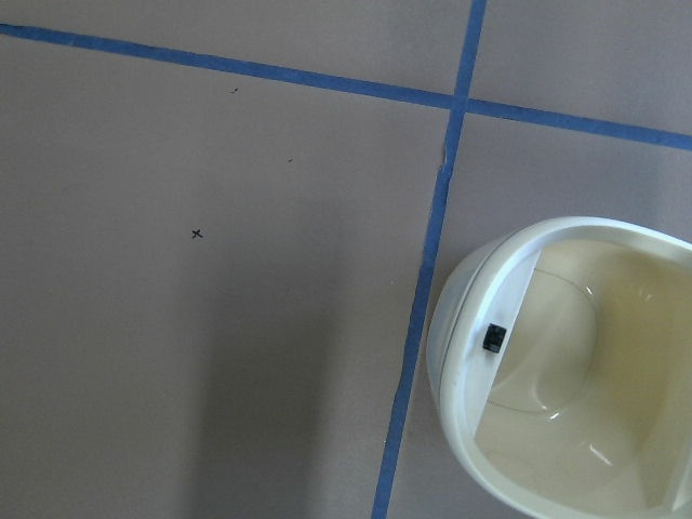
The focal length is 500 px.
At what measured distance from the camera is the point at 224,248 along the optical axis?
362 millimetres

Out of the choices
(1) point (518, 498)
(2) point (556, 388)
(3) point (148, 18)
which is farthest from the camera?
(3) point (148, 18)

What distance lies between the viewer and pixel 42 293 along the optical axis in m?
0.37

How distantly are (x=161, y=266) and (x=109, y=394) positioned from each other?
10.1cm

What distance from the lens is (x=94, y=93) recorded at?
369 millimetres

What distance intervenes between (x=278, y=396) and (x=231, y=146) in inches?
7.22

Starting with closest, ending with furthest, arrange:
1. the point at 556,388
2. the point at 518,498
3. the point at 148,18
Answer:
the point at 518,498
the point at 556,388
the point at 148,18

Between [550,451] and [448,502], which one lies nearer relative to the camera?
[550,451]

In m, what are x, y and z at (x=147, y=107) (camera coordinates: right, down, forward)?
(-0.147, -0.110, 0.367)

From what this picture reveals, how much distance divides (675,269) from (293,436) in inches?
10.21

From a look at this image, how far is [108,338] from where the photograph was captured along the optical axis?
0.37 metres

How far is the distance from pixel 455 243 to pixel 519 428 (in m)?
0.13

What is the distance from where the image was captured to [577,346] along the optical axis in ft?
1.12

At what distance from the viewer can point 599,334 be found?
1.111ft

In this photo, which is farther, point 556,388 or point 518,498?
point 556,388

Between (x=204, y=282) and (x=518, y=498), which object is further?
(x=204, y=282)

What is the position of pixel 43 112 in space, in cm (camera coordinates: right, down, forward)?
(-22.6, -10.8, 37.1)

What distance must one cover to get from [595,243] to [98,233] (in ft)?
1.07

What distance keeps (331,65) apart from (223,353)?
8.72 inches

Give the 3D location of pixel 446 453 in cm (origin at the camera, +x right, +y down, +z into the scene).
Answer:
(6.9, 13.8, 35.2)

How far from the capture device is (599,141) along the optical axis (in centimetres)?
34.9

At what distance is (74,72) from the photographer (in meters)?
0.37

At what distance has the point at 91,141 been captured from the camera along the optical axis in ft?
1.21
